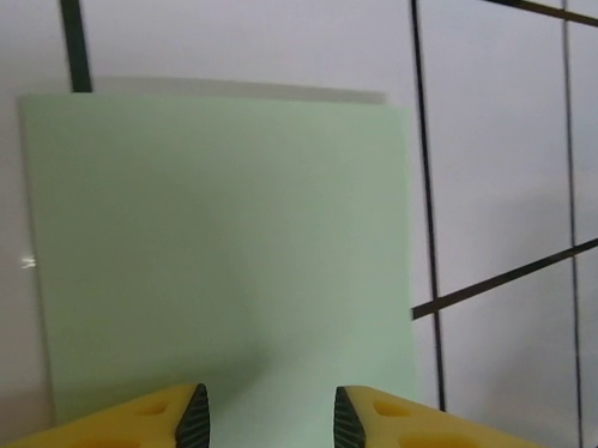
Query: Tell me which of pixel (x=579, y=410) and pixel (x=358, y=433) sits nearer to the lens.
a: pixel (x=579, y=410)
b: pixel (x=358, y=433)
Result: b
Query: Which is the more faraway one, pixel (x=201, y=328) or pixel (x=379, y=110)?
a: pixel (x=201, y=328)
b: pixel (x=379, y=110)
Result: b
Query: Under 50 mm from the camera, pixel (x=288, y=186)?
a: No
b: Yes
Result: a
Query: Work out how far pixel (x=261, y=441) is from the camera's viewpoint.
a: 427 mm
b: 273 mm
c: 175 mm
d: 112 mm
Result: d
Query: how far is it pixel (x=288, y=186) to pixel (x=579, y=410)
a: 68 mm
b: 193 mm
c: 136 mm
d: 96 mm
Result: b
Query: What's the depth to pixel (x=340, y=119)?
a: 225 mm
b: 71 mm
c: 402 mm
d: 126 mm
Result: d
